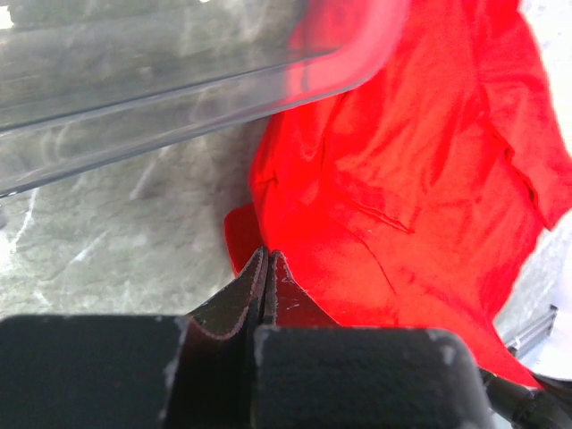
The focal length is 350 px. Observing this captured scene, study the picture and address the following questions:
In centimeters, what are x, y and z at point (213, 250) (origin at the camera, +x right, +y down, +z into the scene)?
(-4.8, 2.3, 23.6)

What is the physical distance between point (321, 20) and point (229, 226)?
14.4 centimetres

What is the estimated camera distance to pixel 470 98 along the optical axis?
338 mm

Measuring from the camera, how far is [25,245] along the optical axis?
6.86 inches

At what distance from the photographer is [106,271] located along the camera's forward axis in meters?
0.20

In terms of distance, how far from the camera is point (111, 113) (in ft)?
0.34

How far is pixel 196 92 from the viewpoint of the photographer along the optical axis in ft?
0.38

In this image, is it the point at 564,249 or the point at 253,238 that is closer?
the point at 253,238

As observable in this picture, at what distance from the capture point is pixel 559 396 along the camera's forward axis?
454 mm

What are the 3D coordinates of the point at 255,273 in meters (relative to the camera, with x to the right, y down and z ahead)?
(-0.010, 0.018, 0.113)

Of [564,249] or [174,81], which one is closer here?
[174,81]

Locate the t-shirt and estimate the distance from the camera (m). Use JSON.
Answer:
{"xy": [403, 179], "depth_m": 0.313}

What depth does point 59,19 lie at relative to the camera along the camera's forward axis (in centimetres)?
15.5

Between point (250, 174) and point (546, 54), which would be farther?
point (546, 54)

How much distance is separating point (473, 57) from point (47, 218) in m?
0.36

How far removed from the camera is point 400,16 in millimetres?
150

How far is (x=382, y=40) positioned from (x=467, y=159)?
0.27 metres

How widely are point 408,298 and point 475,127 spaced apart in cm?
19.2
